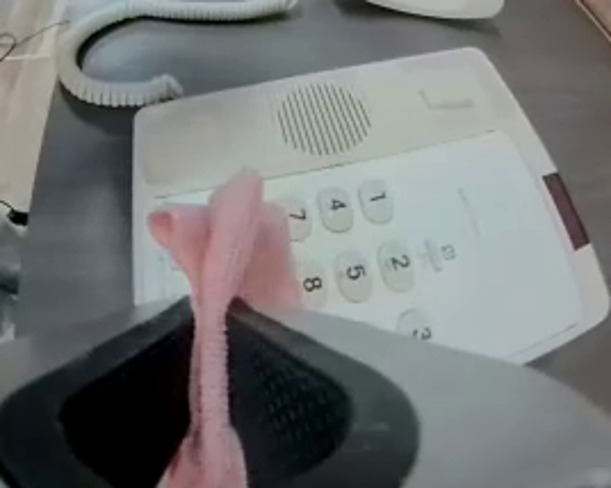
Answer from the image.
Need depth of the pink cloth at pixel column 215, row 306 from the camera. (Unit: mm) 109 millimetres, roughly.
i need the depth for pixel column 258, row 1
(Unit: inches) I'd say 8.8 inches.
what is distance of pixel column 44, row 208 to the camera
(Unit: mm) 148 millimetres, roughly.
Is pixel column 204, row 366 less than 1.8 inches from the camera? No
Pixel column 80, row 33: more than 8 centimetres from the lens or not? Yes
